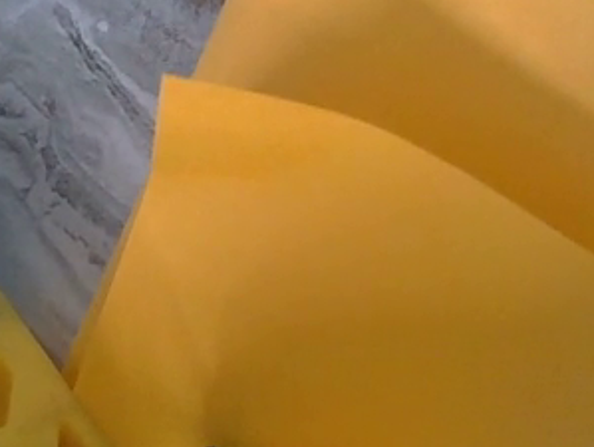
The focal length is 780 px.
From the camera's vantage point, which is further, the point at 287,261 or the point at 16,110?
the point at 16,110

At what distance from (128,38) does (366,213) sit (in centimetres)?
4.0

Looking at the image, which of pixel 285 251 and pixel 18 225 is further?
pixel 18 225

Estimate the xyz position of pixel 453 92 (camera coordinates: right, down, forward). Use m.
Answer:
(0.016, -0.013, 0.081)

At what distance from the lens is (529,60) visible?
3.02 inches

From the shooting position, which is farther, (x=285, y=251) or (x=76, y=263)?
(x=76, y=263)

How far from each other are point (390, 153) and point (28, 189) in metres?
0.058

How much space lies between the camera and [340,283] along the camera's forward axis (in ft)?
0.283

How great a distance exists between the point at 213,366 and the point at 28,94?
48mm

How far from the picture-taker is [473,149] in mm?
81

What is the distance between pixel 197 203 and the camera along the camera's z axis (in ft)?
0.305

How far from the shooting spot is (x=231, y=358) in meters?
0.094

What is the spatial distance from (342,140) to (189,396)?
1.51 inches

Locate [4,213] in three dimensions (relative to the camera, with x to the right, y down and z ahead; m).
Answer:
(-0.045, -0.002, 0.116)

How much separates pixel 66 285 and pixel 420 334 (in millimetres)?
55

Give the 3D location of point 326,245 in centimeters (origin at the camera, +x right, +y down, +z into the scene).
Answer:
(0.3, 0.2, 8.6)

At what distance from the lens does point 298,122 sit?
3.37 inches

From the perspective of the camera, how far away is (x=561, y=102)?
0.076 metres

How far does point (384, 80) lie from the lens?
8.4 centimetres

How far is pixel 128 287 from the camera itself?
0.328ft

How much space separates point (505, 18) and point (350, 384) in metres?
0.042
